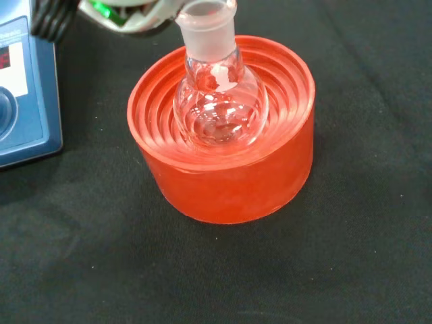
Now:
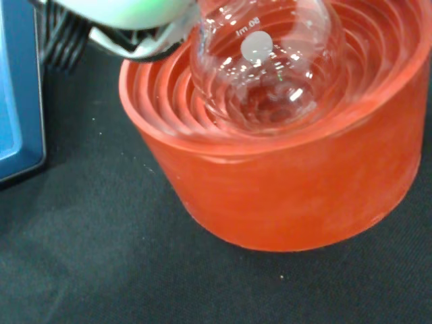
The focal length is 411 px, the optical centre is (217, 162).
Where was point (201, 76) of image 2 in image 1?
[179, 111]
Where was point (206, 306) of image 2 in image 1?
[169, 252]
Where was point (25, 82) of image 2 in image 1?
[49, 87]
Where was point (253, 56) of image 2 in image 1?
[212, 104]
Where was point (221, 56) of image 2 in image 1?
[193, 102]
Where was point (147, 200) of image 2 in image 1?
[135, 183]
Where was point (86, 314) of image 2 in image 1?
[93, 253]
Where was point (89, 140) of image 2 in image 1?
[93, 133]
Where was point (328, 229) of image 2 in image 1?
[245, 212]
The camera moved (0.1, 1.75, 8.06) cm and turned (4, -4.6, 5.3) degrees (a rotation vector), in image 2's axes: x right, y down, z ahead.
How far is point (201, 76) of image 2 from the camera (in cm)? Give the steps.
Same point in image 1: (179, 111)
Lens distortion: small
Without the rotation = (179, 111) rotated by (-4, 4.6, -5.3) degrees = (209, 142)
Disparity in y = 142 − 76 = 66 px
Pixels from centre = 142 − 162 = -20 px
Depth = (focal length × move down − pixels from centre × move ahead) ÷ disparity = (411 × 1.75 − (-20) × 8.06) ÷ 66 = (719.25 − (-161.2)) ÷ 66 = 880.45 ÷ 66 = 13.3 cm
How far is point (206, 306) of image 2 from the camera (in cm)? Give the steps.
Same point in image 1: (169, 252)
Lens distortion: small
Without the rotation = (169, 252) rotated by (-4, 4.6, -5.3) degrees = (212, 285)
Disparity in y = 285 − 306 = -21 px
Pixels from centre = 285 − 162 = 123 px
Depth = (focal length × move down − pixels from centre × move ahead) ÷ disparity = (411 × 1.75 − 123 × 8.06) ÷ (-21) = (719.25 − 991.38) ÷ (-21) = -272.13 ÷ (-21) = 13.0 cm
